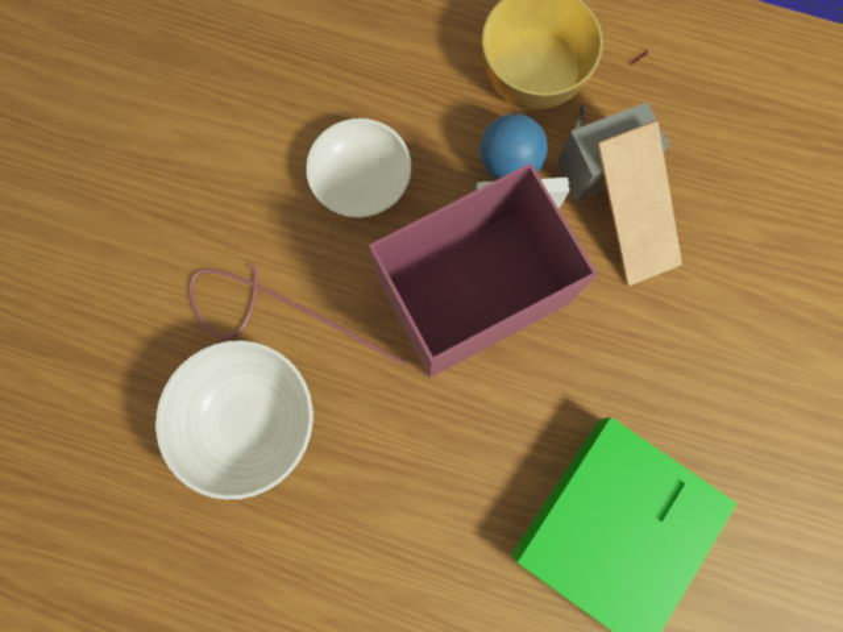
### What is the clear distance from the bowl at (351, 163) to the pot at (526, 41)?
about 11 centimeters

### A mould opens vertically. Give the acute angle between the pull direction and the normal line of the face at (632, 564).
about 0°

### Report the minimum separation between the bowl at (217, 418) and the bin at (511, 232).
about 10 centimeters

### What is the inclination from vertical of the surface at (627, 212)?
about 55°

